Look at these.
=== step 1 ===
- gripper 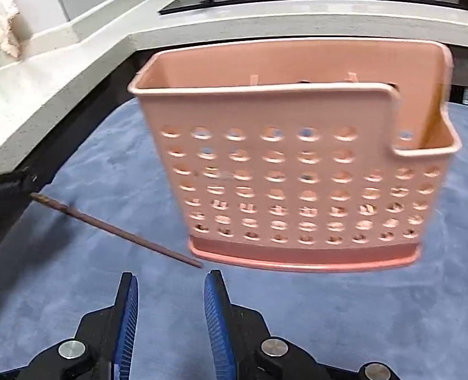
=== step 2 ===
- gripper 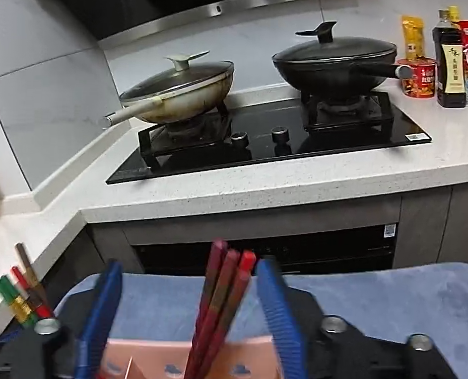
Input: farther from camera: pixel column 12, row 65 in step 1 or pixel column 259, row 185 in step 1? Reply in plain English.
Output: Out of pixel column 12, row 65 in step 1 and pixel column 259, row 185 in step 1, the one further from the camera is pixel column 12, row 65 in step 1.
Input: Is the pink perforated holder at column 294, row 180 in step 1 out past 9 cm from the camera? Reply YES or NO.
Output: YES.
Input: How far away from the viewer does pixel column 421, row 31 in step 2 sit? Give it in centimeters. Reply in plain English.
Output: The depth of pixel column 421, row 31 in step 2 is 80.7 cm.
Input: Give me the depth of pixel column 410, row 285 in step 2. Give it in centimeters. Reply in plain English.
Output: The photo places pixel column 410, row 285 in step 2 at a depth of 36.7 cm.
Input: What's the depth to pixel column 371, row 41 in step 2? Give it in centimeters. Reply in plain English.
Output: Pixel column 371, row 41 in step 2 lies at roughly 63.4 cm from the camera.
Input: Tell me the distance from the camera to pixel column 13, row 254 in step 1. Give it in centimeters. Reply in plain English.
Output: The z-distance from the camera to pixel column 13, row 254 in step 1 is 29.5 cm.
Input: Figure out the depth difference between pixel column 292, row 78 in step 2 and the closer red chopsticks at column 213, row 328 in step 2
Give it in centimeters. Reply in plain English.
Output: Seen from the camera, pixel column 292, row 78 in step 2 lies further off than the red chopsticks at column 213, row 328 in step 2 by about 51.5 cm.
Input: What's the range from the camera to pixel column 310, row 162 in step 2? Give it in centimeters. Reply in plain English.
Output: The camera is separated from pixel column 310, row 162 in step 2 by 59.9 cm.
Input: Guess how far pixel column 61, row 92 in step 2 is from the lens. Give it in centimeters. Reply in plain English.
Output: From the lens, pixel column 61, row 92 in step 2 is about 78.7 cm away.
